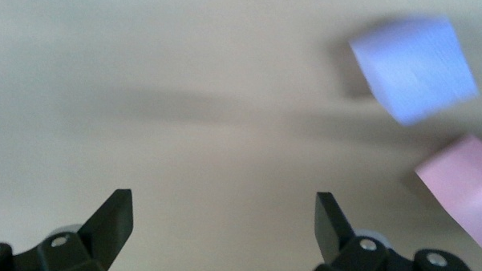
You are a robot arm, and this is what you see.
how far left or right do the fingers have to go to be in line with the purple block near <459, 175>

The side-to-side move that centers the gripper on the purple block near <459, 175> is 20.3 cm to the right.

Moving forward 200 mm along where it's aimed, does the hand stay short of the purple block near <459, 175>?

Nope

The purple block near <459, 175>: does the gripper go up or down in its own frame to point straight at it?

In the gripper frame, the vertical direction toward the purple block near <459, 175> is down.

